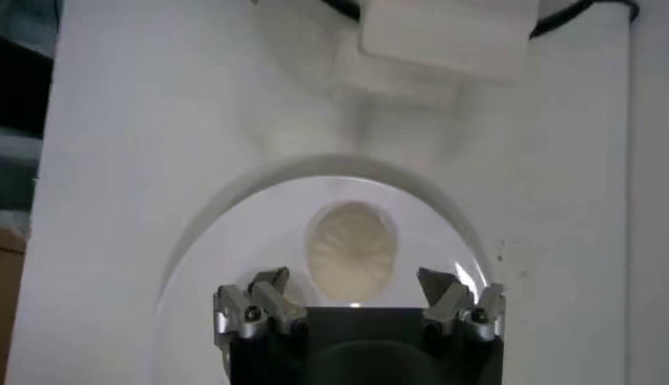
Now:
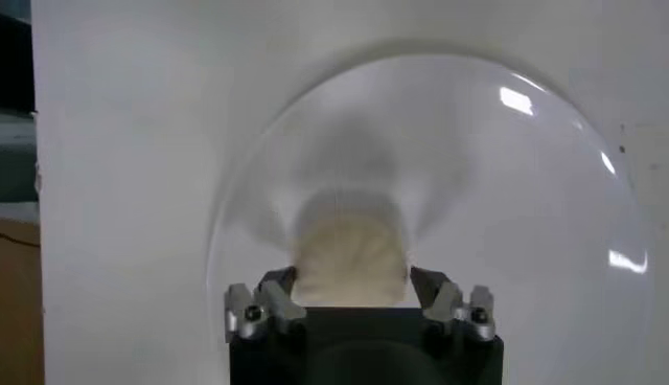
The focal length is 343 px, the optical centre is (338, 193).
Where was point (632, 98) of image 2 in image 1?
[511, 216]
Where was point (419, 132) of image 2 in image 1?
[334, 229]
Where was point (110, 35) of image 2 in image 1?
[94, 123]
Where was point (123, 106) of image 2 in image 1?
[96, 181]
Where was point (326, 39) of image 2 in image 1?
[270, 145]
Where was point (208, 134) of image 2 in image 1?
[163, 211]
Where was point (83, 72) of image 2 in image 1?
[67, 150]
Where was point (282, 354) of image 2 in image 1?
on the gripper
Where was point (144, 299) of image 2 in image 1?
[88, 344]
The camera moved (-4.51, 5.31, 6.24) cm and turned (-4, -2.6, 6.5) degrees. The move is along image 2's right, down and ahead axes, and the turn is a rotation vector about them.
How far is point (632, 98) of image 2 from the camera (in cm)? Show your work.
Same point in image 1: (511, 216)
Lens distortion: small
Corrected for the turn = (511, 216) rotated by (4, 2.6, -6.5) degrees = (531, 171)
Parallax in x = 531 − 632 = -101 px
Pixels from centre = 531 − 338 = 193 px
Depth = (focal length × move right − pixels from centre × move ahead) / parallax = (343 × (-4.51) − 193 × 6.24) / (-101) = (-1546.93 − 1204.32) / (-101) = -2751.25 / (-101) = 27.2 cm
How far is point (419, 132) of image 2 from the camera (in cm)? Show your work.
Same point in image 1: (334, 229)
Lens distortion: small
Corrected for the turn = (334, 229) rotated by (4, 2.6, -6.5) degrees = (352, 204)
Parallax in y = 204 − 132 = 72 px
Pixels from centre = 204 − 193 = 11 px
Depth = (focal length × move down − pixels from centre × move ahead) / parallax = (343 × 5.31 − 11 × 6.24) / 72 = (1821.33 − 68.64) / 72 = 1752.69 / 72 = 24.3 cm
